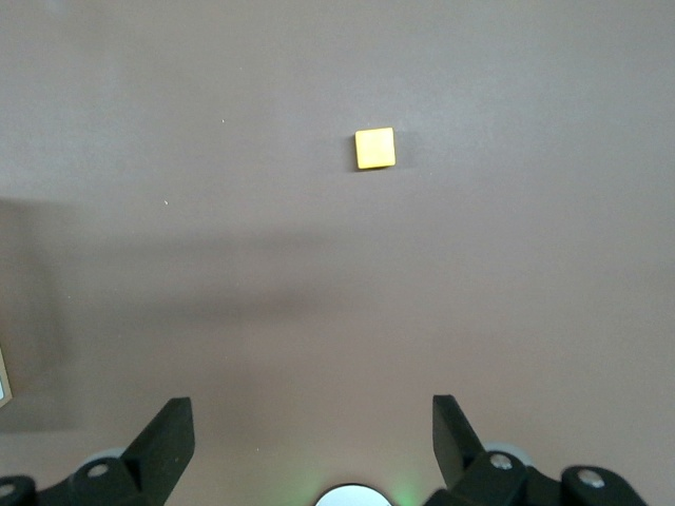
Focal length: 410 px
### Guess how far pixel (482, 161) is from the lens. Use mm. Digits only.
592

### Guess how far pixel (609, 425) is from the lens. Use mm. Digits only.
676

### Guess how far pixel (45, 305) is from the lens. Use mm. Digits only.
657

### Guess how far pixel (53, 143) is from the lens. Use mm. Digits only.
603

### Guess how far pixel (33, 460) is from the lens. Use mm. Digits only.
719

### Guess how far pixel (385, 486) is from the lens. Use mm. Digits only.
713

